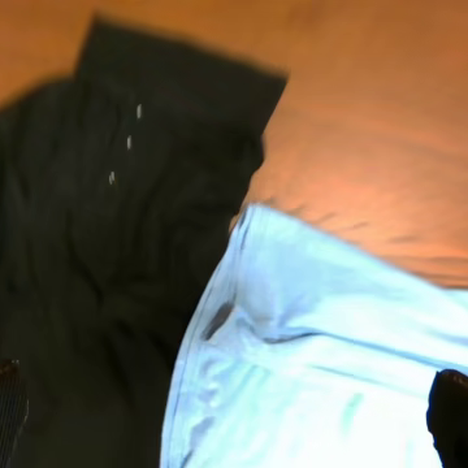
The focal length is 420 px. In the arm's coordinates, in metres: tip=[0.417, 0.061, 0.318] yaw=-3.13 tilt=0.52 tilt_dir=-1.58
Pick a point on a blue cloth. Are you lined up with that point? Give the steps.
Blue cloth: at (325, 333)
Where the gripper would land: (225, 290)
Error right in the picture ≈ 0.099 m
Error up in the picture ≈ -0.042 m
Picture right, in the arm's axes = (cos(yaw), sin(yaw)) = (cos(-3.13), sin(-3.13)) = (-1.000, -0.012)
Picture up, in the arm's axes = (-sin(yaw), cos(yaw)) = (0.012, -1.000)
Move = error right × picture right + error up × picture up = 0.099 × (-1.000, -0.012) + (-0.042) × (0.012, -1.000) = (-0.100, 0.041) m
Goal = tip + move = (0.417, 0.061) + (-0.100, 0.041) = (0.317, 0.102) m
Distance to move = √((-0.100)² + 0.041²) = 0.108 m
Lined up (within 0.02 m)? 0.108 ≥ 0.02, so no
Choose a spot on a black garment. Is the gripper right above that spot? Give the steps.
Black garment: at (91, 187)
Where the gripper would land: (225, 290)
Error right in the picture ≈ -0.132 m
Error up in the picture ≈ 0.099 m
Picture right, in the arm's axes = (cos(yaw), sin(yaw)) = (cos(-3.13), sin(-3.13)) = (-1.000, -0.012)
Picture up, in the arm's axes = (-sin(yaw), cos(yaw)) = (0.012, -1.000)
Move = error right × picture right + error up × picture up = -0.132 × (-1.000, -0.012) + 0.099 × (0.012, -1.000) = (0.133, -0.097) m
Goal = tip + move = (0.417, 0.061) + (0.133, -0.097) = (0.550, -0.036) m
Distance to move = √(0.133² + (-0.097)²) = 0.165 m
Lined up (within 0.02 m)? 0.165 ≥ 0.02, so no
